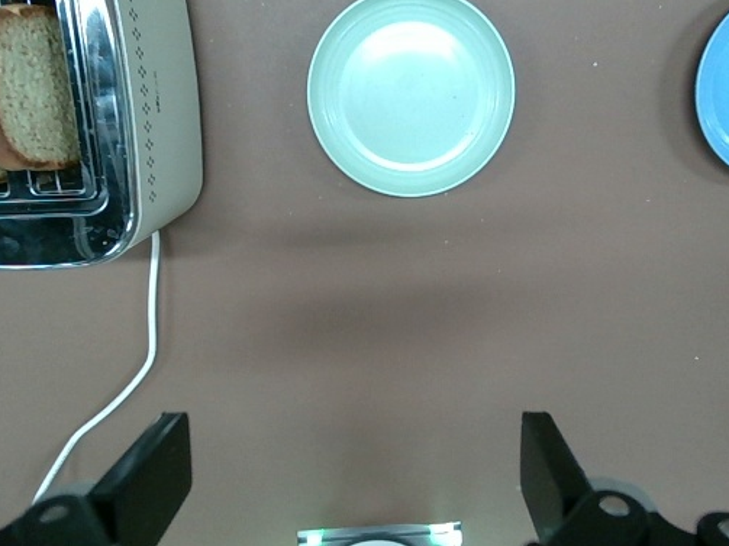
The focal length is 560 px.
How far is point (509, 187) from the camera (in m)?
0.59
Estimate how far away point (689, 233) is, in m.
0.61
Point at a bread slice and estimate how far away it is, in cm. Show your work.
Pixel: (9, 57)
Edges: (2, 5), (26, 169)
Apparent size = sqrt((26 - 2)**2 + (169 - 5)**2) = 166 px
Actual size ~ 10.2 cm
Distance = focal length * actual size / apparent size = 560 * 10.2 / 166 = 34.4 cm
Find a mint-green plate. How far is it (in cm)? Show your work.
Pixel: (412, 74)
Edges: (307, 91), (513, 91)
Apparent size = 513 - 307 = 206 px
Actual size ~ 19.9 cm
Distance = focal length * actual size / apparent size = 560 * 19.9 / 206 = 54.1 cm
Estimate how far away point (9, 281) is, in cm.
58.8
